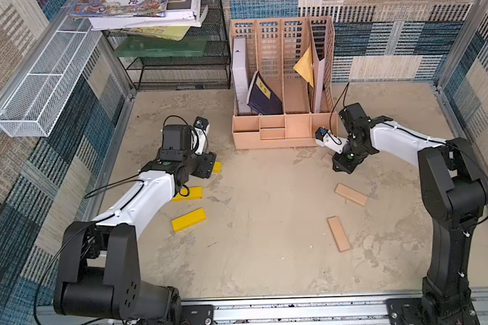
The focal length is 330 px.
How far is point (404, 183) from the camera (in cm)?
97.3
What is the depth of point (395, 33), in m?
1.110
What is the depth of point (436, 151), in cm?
56.0
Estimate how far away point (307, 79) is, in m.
0.925
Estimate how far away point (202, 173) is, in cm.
83.3
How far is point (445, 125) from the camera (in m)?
1.125
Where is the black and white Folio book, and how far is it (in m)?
(184, 10), 0.806 m
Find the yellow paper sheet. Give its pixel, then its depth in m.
(305, 65), 0.923 m
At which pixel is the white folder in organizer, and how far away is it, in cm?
(240, 62), 100.2 cm
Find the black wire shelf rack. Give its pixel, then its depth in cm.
(199, 56), 95.9 cm
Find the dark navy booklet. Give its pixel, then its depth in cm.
(259, 91), 105.3 cm
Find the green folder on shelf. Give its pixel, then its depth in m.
(193, 46), 1.060 m
